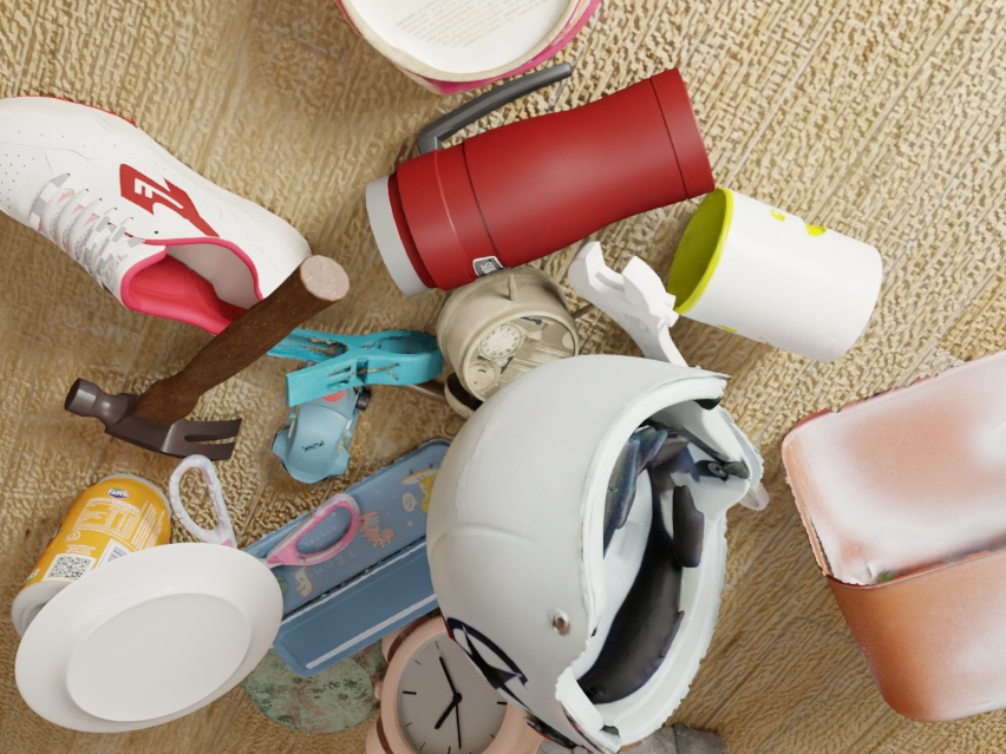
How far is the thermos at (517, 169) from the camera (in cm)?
66.2
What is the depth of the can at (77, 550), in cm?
81.2
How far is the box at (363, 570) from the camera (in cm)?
83.8
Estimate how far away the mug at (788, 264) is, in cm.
68.2
